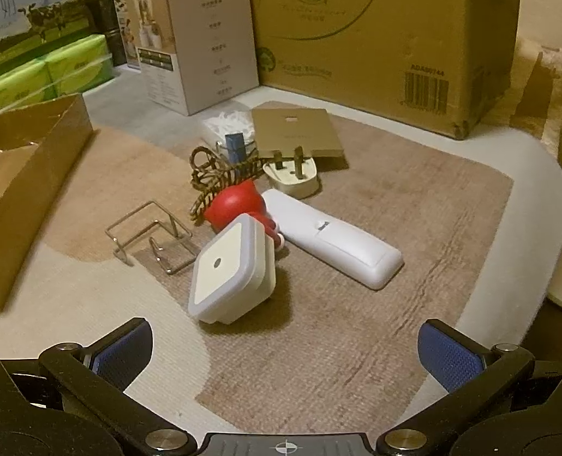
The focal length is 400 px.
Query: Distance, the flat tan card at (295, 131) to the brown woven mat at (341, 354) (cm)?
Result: 24.5 cm
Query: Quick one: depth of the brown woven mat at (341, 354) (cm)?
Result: 25.2 cm
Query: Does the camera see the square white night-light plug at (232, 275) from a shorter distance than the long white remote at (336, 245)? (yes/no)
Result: yes
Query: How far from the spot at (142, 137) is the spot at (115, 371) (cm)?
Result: 46.0 cm
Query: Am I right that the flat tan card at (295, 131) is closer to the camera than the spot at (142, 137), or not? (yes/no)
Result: yes
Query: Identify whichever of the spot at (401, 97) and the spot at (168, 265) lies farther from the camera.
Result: the spot at (401, 97)
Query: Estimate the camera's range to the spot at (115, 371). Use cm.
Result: 9.8 cm
